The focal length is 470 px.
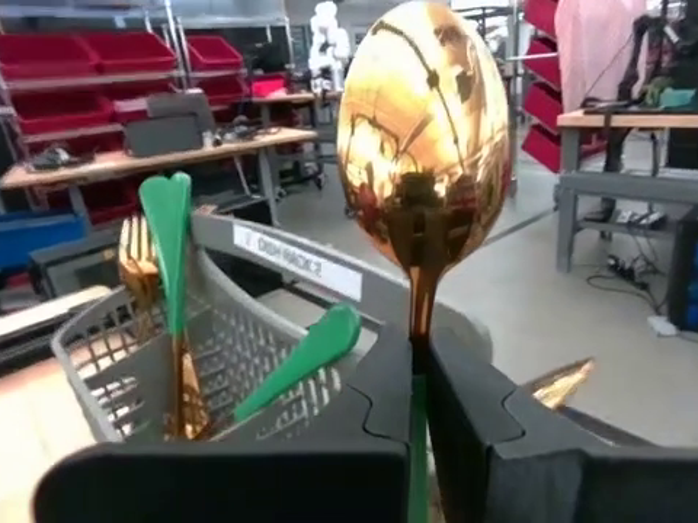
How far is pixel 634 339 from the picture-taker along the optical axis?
72.66 inches

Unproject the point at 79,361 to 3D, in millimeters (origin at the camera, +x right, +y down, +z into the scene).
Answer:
(-184, 68, 329)

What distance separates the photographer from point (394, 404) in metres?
0.067

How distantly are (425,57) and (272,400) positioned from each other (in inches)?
7.67

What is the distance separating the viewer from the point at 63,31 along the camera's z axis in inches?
142.28

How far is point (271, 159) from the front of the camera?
3.416 metres

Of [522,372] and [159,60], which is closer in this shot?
[522,372]

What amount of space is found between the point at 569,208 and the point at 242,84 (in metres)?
3.285

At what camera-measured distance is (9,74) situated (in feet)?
9.987

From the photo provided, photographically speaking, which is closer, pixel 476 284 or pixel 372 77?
pixel 372 77

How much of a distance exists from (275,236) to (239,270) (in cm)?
236.0

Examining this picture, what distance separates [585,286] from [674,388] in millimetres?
826

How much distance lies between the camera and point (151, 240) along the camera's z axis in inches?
13.29

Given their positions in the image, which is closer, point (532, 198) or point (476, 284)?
point (476, 284)

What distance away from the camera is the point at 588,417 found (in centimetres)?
149.2

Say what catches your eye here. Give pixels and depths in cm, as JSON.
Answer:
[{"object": "gold spoon", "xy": [420, 131], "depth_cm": 9.3}]

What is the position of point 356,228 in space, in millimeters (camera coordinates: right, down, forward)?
(63, -240, 3486)

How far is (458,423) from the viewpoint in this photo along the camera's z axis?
7.3 centimetres
